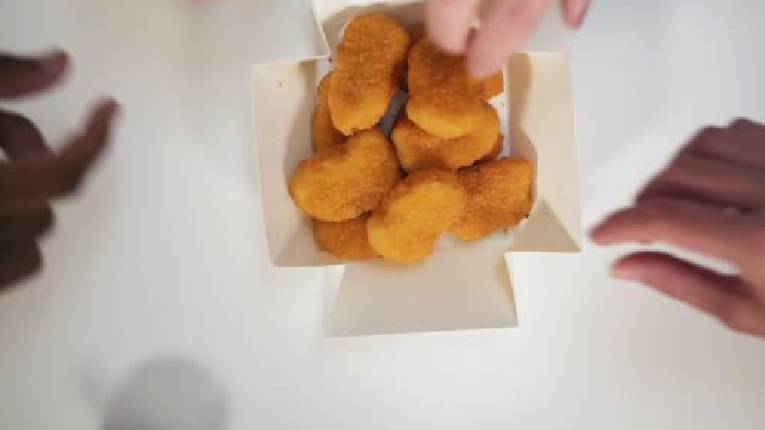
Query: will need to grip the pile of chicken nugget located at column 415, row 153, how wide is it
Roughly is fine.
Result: around 98 mm
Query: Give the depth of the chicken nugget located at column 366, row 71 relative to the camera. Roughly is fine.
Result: around 409 mm
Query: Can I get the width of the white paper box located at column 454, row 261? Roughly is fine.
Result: around 147 mm
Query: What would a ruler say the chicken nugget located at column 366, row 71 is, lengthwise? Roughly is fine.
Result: around 51 mm
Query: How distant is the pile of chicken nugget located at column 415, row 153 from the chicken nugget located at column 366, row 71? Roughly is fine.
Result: around 39 mm
